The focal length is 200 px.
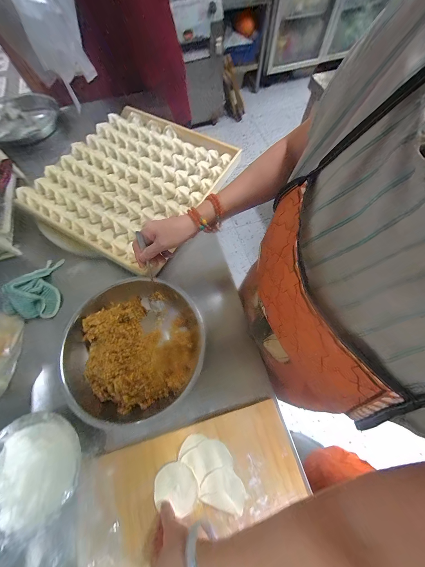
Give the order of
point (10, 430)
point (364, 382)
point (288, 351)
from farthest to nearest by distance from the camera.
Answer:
1. point (10, 430)
2. point (288, 351)
3. point (364, 382)

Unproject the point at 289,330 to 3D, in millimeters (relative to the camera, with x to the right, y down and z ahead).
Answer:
(87, 53, 228)

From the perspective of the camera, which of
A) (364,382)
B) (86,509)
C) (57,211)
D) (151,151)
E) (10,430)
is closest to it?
(364,382)

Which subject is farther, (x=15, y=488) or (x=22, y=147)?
(x=22, y=147)

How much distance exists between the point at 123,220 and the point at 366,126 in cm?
54.0

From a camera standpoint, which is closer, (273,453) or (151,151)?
(273,453)

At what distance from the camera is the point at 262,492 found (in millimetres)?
369

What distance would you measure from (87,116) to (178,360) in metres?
1.176

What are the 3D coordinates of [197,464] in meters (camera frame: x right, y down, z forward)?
(-0.028, 0.340, 0.382)

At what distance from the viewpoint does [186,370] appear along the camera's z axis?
1.370ft

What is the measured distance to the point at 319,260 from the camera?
0.645 ft

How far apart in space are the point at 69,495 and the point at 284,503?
1.242ft

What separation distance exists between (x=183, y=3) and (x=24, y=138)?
1.548m

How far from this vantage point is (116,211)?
0.575 m

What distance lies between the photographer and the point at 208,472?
14.87 inches

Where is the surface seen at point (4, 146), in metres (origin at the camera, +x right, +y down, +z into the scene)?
(-0.779, -0.514, 0.764)

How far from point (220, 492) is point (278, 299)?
38.8 centimetres

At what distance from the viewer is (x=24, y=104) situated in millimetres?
843

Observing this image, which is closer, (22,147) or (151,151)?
(151,151)

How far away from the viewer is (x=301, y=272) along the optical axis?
0.623 ft

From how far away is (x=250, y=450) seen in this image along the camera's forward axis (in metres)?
0.400

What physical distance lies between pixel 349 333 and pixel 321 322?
0.85 inches

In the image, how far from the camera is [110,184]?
594 millimetres
